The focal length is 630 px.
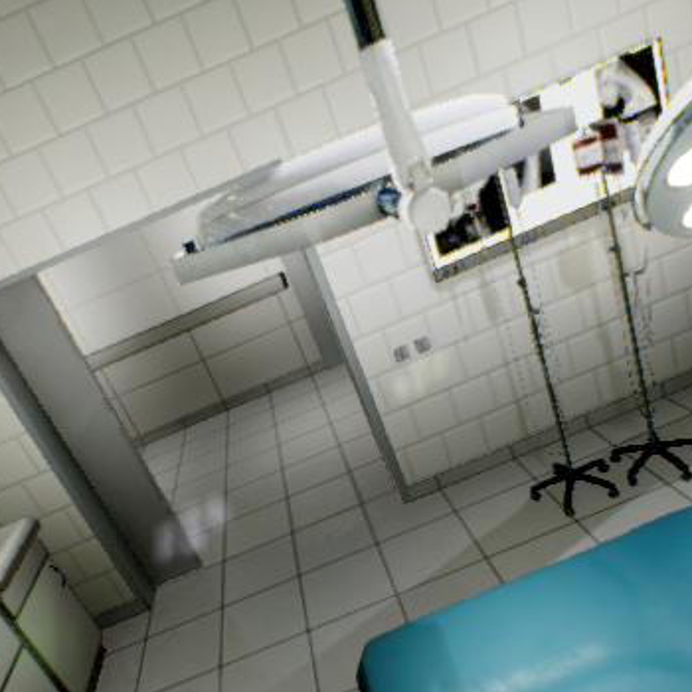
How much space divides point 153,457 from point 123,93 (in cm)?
410

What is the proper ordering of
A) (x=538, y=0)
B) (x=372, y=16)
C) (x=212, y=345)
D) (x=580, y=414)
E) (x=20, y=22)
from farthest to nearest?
(x=212, y=345) > (x=580, y=414) > (x=538, y=0) > (x=20, y=22) > (x=372, y=16)

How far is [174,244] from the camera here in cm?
644

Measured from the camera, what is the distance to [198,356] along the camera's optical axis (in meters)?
6.73

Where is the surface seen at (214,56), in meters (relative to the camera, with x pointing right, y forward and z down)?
(-0.63, 3.19, -1.32)

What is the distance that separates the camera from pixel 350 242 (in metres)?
3.50

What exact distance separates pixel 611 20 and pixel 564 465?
225 cm

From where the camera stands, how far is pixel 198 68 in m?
3.19

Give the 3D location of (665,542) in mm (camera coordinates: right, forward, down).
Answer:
(854, 1670, 536)

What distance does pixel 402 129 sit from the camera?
0.67 meters

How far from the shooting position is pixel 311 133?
3341 mm

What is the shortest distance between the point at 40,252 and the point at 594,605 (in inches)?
117

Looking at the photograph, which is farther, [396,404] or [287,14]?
[396,404]

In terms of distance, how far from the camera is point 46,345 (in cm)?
357

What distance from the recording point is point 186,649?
331 centimetres

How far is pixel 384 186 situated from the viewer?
2.98 feet

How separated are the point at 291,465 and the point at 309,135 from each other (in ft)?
8.65

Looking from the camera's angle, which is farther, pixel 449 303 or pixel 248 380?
pixel 248 380

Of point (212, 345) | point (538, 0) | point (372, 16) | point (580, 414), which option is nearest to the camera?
point (372, 16)

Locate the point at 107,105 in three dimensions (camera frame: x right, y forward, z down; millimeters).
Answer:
(-1136, 3160, -1105)

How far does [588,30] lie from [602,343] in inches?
63.9

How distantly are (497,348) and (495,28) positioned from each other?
161 cm

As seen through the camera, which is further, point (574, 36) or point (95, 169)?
point (574, 36)
